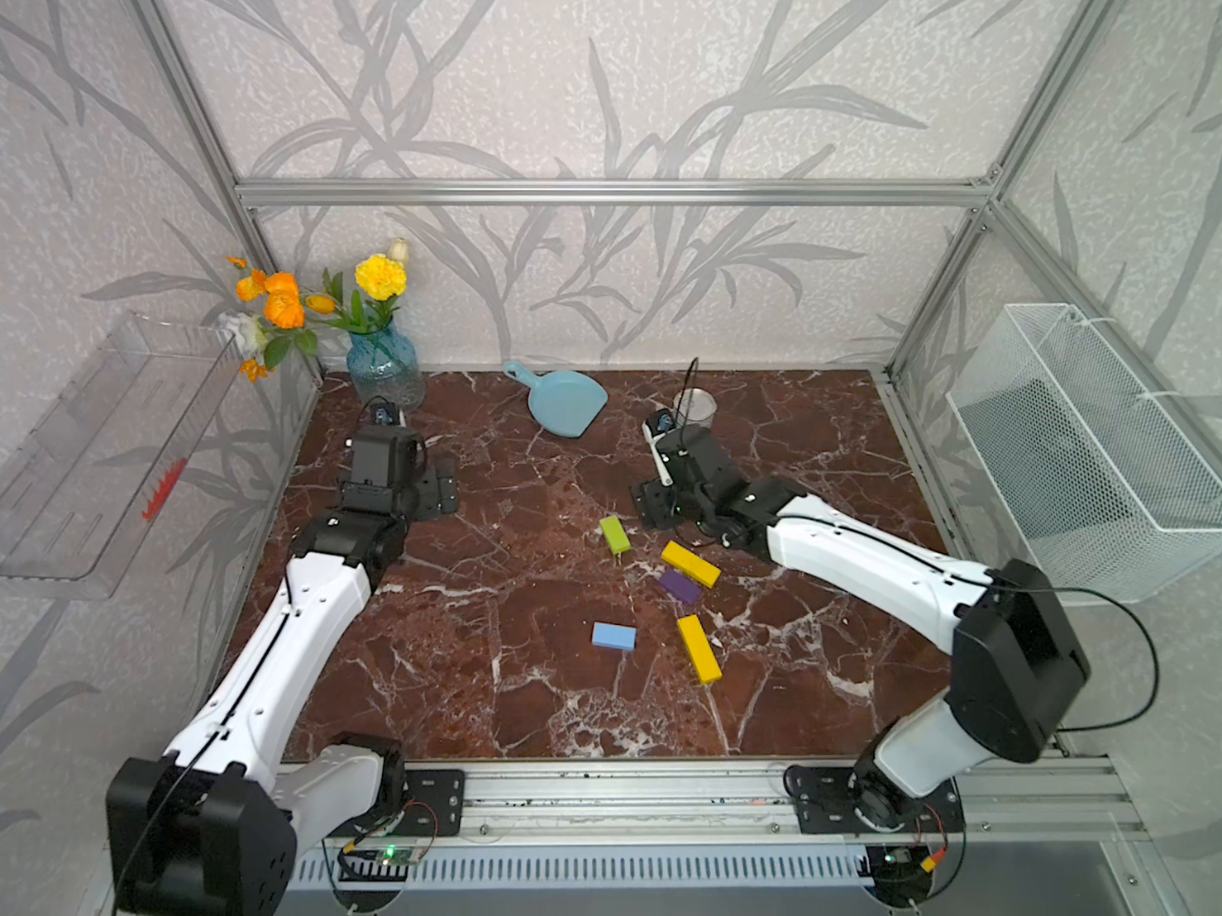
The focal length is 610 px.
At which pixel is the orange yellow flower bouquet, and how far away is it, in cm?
(290, 318), 80.8 cm
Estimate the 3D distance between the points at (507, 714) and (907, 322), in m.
1.01
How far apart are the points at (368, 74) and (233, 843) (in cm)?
88.3
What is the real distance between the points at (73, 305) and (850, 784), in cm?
107.7
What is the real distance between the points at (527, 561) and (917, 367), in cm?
86.5
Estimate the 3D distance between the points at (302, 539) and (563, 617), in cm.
46.5
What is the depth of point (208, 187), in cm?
92.6
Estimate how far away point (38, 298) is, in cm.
64.1
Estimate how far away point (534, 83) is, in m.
0.86
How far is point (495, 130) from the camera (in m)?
0.91
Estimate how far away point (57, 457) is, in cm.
65.9
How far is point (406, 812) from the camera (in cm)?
73.9
